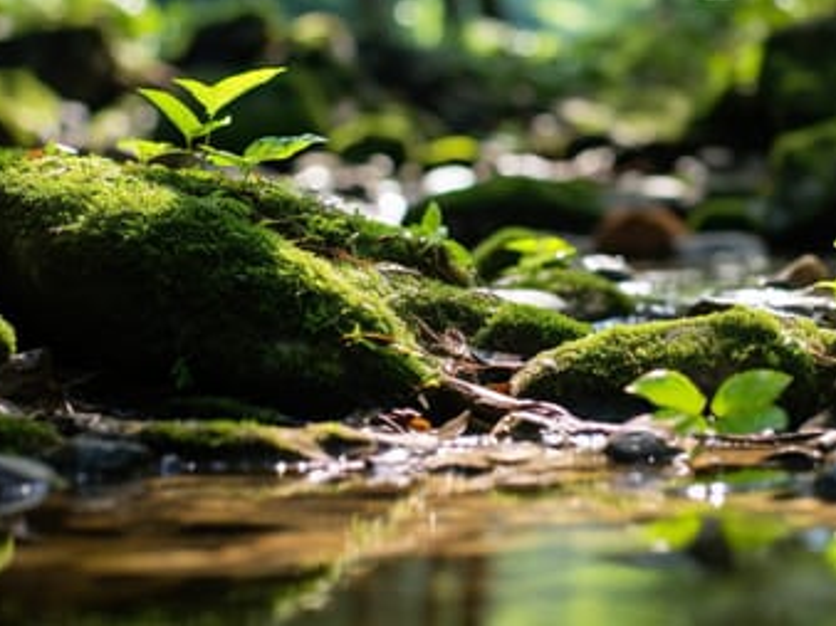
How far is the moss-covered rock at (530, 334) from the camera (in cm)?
462.9
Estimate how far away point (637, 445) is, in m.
3.617
